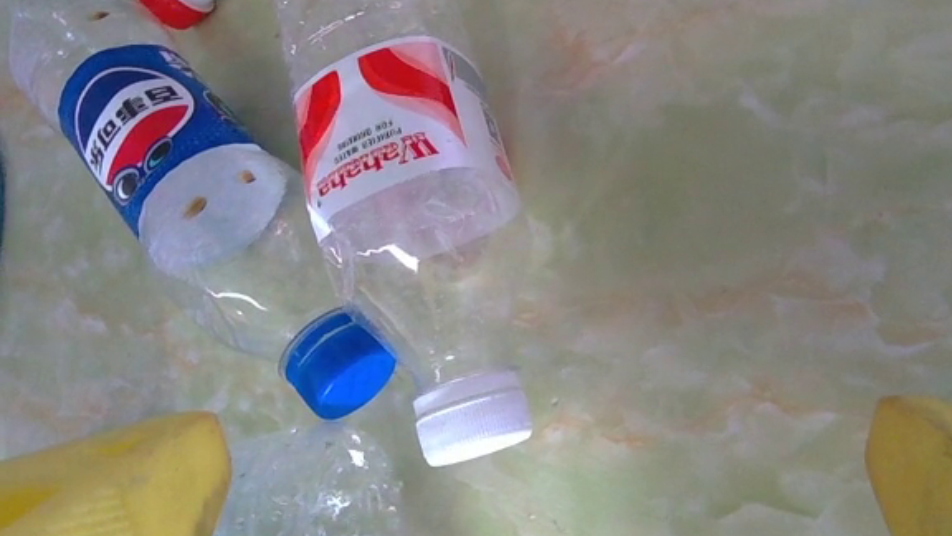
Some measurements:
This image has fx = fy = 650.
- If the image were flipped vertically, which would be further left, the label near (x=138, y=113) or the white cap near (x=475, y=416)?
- the label
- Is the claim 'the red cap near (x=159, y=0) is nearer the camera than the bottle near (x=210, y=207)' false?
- yes
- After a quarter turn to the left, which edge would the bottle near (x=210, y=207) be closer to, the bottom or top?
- bottom
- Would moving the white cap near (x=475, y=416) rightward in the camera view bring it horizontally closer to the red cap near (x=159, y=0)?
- no
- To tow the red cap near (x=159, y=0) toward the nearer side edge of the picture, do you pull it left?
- yes
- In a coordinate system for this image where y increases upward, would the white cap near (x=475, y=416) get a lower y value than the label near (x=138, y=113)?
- yes
